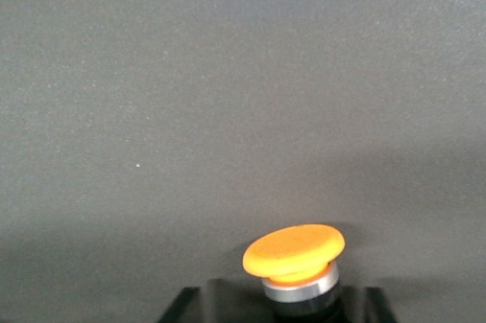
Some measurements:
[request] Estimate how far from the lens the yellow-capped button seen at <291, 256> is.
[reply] 13.7cm.
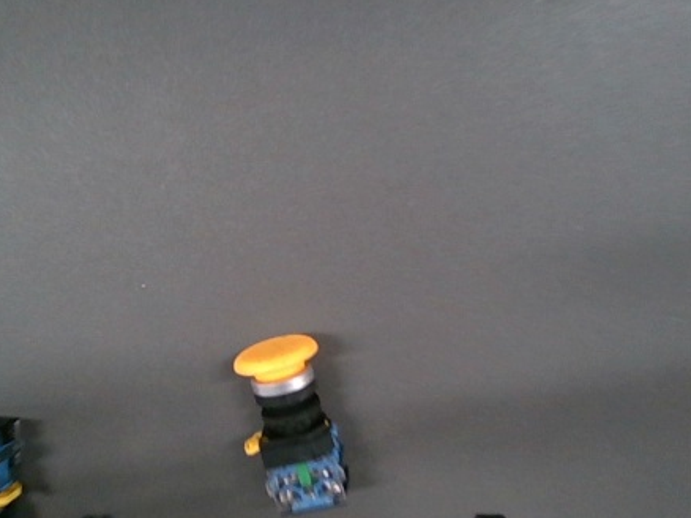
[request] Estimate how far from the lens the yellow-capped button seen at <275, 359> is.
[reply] 27.1cm.
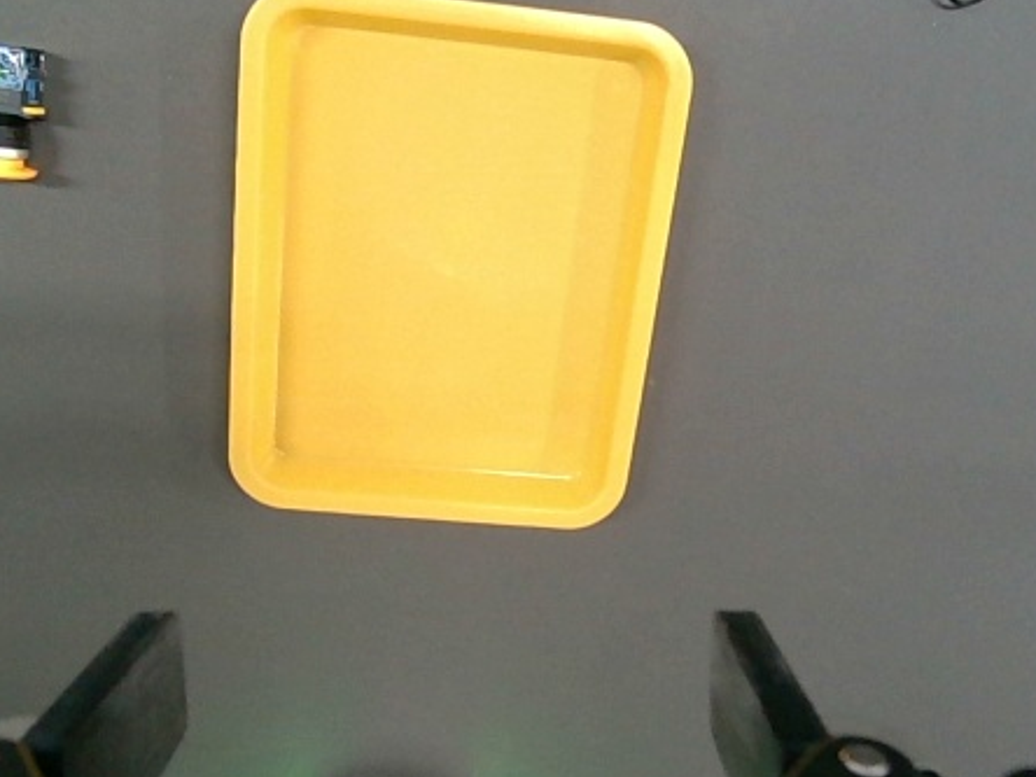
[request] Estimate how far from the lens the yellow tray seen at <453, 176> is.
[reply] 57.3cm.
